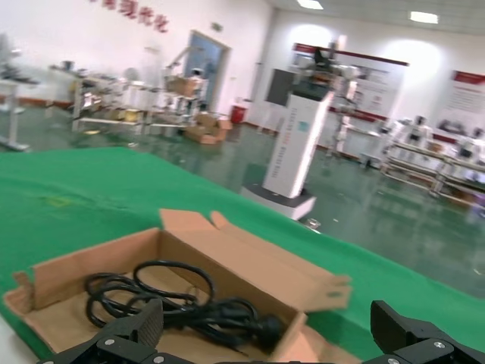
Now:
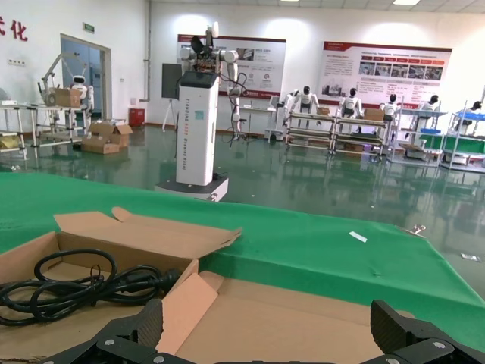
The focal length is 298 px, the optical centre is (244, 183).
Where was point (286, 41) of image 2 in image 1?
[408, 64]
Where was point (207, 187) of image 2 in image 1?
[292, 201]
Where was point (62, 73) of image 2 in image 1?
[186, 64]
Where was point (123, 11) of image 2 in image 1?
[249, 15]
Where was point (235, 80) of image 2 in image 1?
[348, 98]
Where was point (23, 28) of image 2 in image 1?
[165, 21]
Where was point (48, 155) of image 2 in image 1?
[156, 134]
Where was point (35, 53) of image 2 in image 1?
[168, 44]
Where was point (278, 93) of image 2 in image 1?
[385, 118]
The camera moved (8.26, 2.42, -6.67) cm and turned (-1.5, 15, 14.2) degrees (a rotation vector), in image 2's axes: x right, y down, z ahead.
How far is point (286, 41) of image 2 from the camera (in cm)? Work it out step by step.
Match in image 1: (408, 64)
Lens distortion: small
With the camera's turn undone = (408, 64) rotated by (1.5, -15, -14.2) degrees = (288, 41)
Parallax in x = 288 - 286 = 2 px, too small to triangulate
Depth by eye ≈ 616.5 cm
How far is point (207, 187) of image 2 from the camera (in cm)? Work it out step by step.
Match in image 1: (292, 201)
Lens distortion: small
With the camera's turn undone = (292, 201) rotated by (1.5, -15, -14.2) degrees = (216, 191)
Parallax in x = 216 - 207 = 9 px, too small to triangulate
Depth by eye ≈ 267.1 cm
